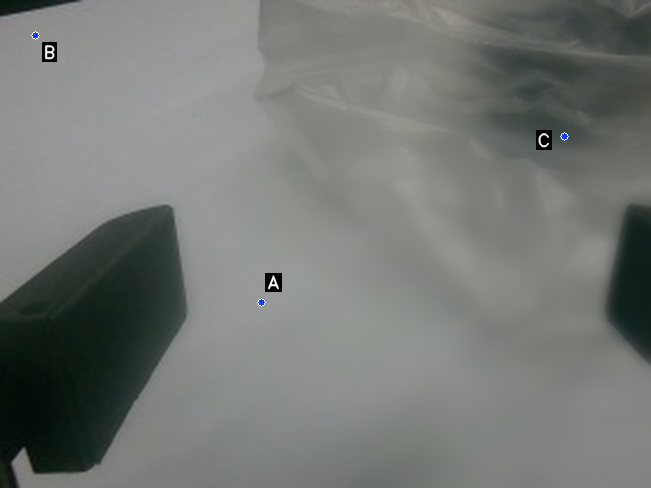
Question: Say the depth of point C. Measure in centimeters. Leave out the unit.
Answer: 15.2

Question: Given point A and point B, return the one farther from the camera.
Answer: point B

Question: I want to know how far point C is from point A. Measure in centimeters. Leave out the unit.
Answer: 11.3

